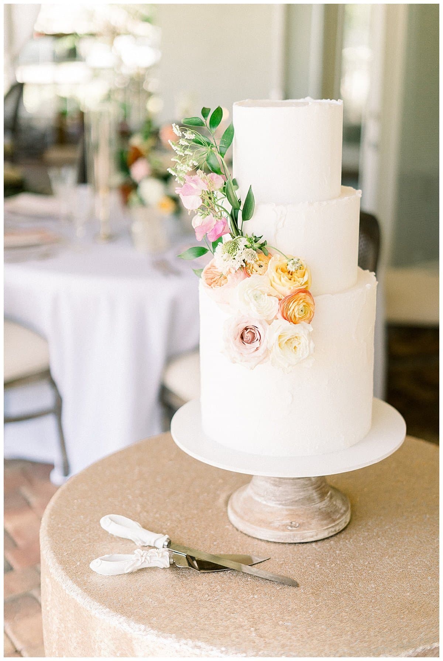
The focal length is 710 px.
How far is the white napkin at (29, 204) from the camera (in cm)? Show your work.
Opposite edges: (3, 202), (60, 208)
Real size parallel to the image plane ≈ 26.6 cm
Size in the image = √((60 − 3)² + (208 − 202)²) = 57 px
Distance = focal length × real size ÷ size in the image = 710 × 26.6 ÷ 57 = 331.3 cm
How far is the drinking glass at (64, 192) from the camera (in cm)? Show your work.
Opposite edges: (62, 166), (63, 218)
Real size parallel to the image plane ≈ 20.3 cm
Size in the image = √((63 − 62)² + (218 − 166)²) = 52 px
Distance = focal length × real size ÷ size in the image = 710 × 20.3 ÷ 52 = 277.2 cm
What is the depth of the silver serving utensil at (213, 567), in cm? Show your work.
Opposite edges: (170, 555), (269, 559)
Real size parallel to the image plane ≈ 15.4 cm
Size in the image = √((269 − 170)² + (559 − 555)²) = 99 px
Distance = focal length × real size ÷ size in the image = 710 × 15.4 ÷ 99 = 110.4 cm
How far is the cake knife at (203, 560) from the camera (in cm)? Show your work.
Opposite edges: (90, 568), (296, 581)
Real size parallel to the image plane ≈ 33.3 cm
Size in the image = √((296 − 90)² + (581 − 568)²) = 206 px
Distance = focal length × real size ÷ size in the image = 710 × 33.3 ÷ 206 = 114.8 cm
